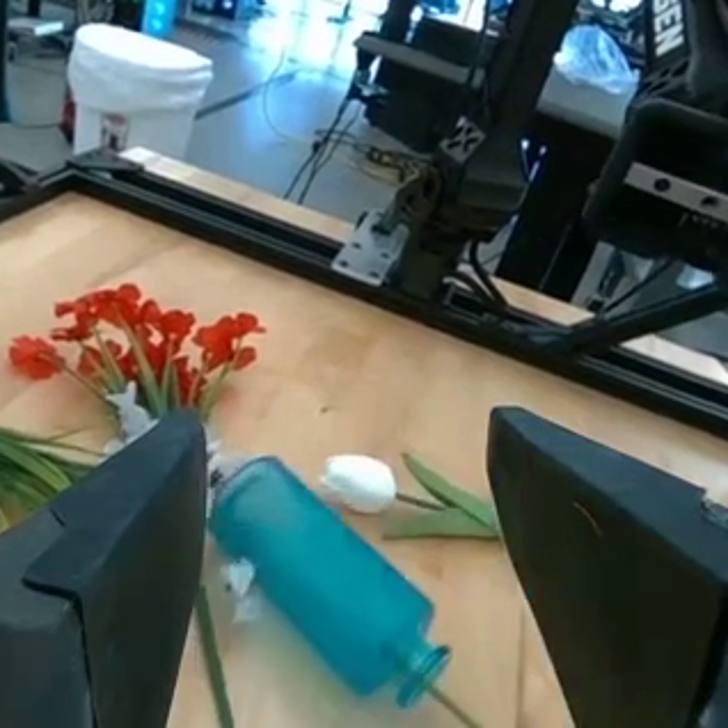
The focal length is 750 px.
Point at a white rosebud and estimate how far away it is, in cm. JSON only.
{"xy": [358, 479], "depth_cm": 45.1}
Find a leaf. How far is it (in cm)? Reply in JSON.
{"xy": [445, 491], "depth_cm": 49.1}
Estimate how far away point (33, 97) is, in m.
3.814
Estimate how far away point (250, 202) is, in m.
0.852
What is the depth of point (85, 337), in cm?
50.6
